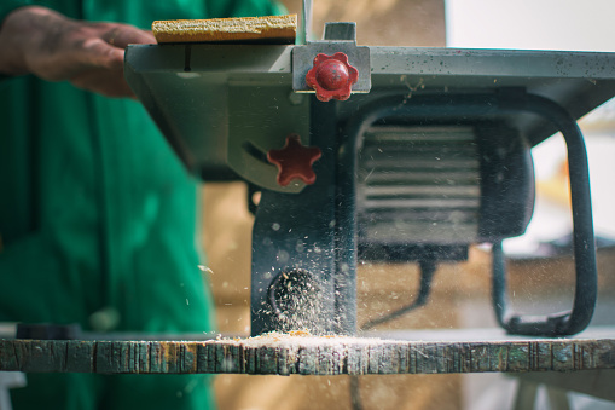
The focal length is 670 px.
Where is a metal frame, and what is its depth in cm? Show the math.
Pixel: (578, 191)
Opposite edges: (430, 97), (595, 305)
Span in the image = √((595 − 430)² + (305 − 97)²) = 265 px
True span ≈ 25.6 cm
Depth = focal length × true span ÷ span in the image = 670 × 25.6 ÷ 265 = 64.7 cm
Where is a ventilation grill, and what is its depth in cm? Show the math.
Pixel: (418, 185)
Opposite edges: (358, 197), (479, 174)
Span in the image = √((479 − 358)² + (197 − 174)²) = 123 px
True span ≈ 12.8 cm
Depth = focal length × true span ÷ span in the image = 670 × 12.8 ÷ 123 = 69.7 cm
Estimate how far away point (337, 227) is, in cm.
63.1
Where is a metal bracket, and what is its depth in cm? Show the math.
Pixel: (330, 47)
Opposite edges: (293, 63), (369, 50)
Span in the image = √((369 − 293)² + (63 − 50)²) = 77 px
True span ≈ 6.6 cm
Depth = focal length × true span ÷ span in the image = 670 × 6.6 ÷ 77 = 57.4 cm
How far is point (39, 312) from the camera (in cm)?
94.4
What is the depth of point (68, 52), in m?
0.797
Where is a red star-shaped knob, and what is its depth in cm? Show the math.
Pixel: (295, 161)
Opposite edges: (267, 152), (315, 174)
Span in the image = √((315 − 267)² + (174 − 152)²) = 53 px
True span ≈ 5.1 cm
Depth = focal length × true span ÷ span in the image = 670 × 5.1 ÷ 53 = 64.5 cm
